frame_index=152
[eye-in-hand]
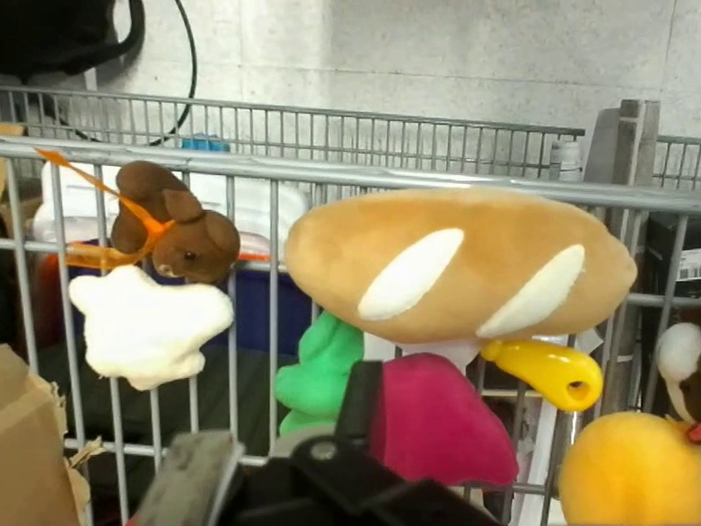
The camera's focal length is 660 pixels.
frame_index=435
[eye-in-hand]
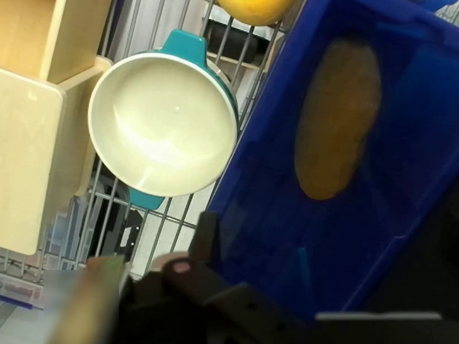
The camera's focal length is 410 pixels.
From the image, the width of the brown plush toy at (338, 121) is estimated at 5.8 cm.
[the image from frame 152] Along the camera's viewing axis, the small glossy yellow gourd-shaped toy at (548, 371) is 29.3 cm out.
